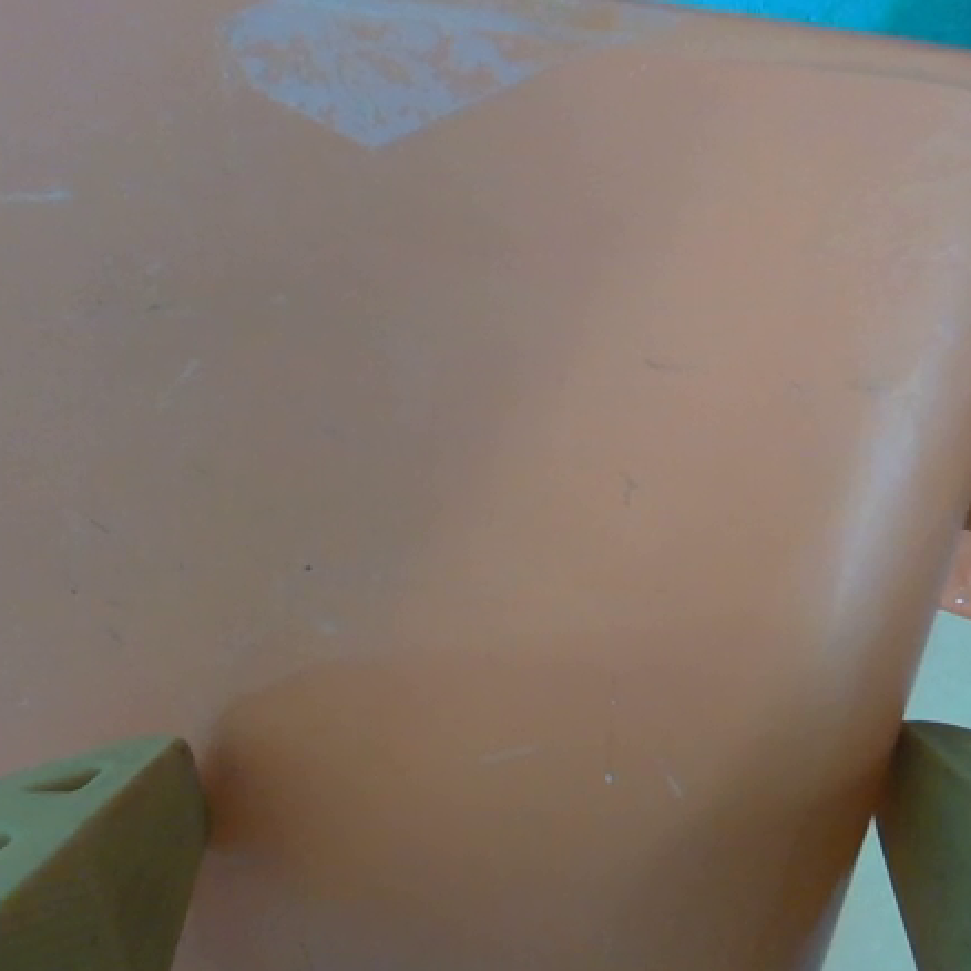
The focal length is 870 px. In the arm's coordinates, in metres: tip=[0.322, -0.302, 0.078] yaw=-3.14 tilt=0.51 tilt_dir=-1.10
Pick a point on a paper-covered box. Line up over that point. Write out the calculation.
Paper-covered box: at (491, 435)
Going straight down, the gripper lands at: (532, 766)
Gap right in the picture ~ -0.002 m
Gap up in the picture ~ 0.035 m
Picture right, in the arm's axes = (cos(yaw), sin(yaw)) = (cos(-3.14), sin(-3.14)) = (-1.000, -0.002)
Picture up, in the arm's axes = (-sin(yaw), cos(yaw)) = (0.002, -1.000)
Move = gap right * picture right + gap up * picture up = -0.002 * (-1.000, -0.002) + 0.035 * (0.002, -1.000) = (0.002, -0.035) m
Goal = tip + move = (0.322, -0.302) + (0.002, -0.035) = (0.324, -0.337) m
Length of the move = sqrt(0.002**2 + (-0.035)**2) = 0.035 m
Lined up before moving (within 0.02 m)? 0.035 >= 0.02, so no
